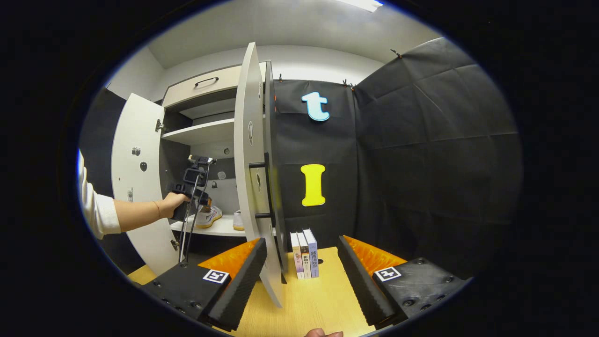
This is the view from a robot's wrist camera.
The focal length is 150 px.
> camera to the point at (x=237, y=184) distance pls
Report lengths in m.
0.216
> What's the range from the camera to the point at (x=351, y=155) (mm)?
1089
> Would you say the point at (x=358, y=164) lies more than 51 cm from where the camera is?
Yes
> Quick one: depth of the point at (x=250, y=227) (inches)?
8.5
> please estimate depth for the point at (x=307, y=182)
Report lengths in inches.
40.7
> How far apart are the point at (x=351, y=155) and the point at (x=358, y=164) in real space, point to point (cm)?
9.6
